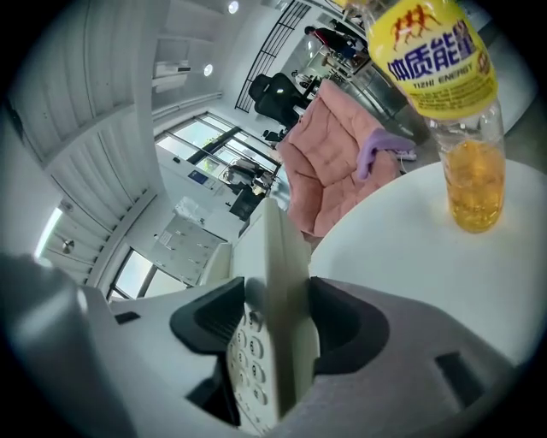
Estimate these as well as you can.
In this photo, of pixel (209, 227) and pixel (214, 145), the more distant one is pixel (214, 145).
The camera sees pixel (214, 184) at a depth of 3.11 meters.
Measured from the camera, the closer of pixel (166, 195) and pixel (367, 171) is pixel (367, 171).
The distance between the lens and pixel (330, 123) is 0.66 meters.
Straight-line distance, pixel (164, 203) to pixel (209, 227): 1.33 meters.
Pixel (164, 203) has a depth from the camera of 2.30 meters.
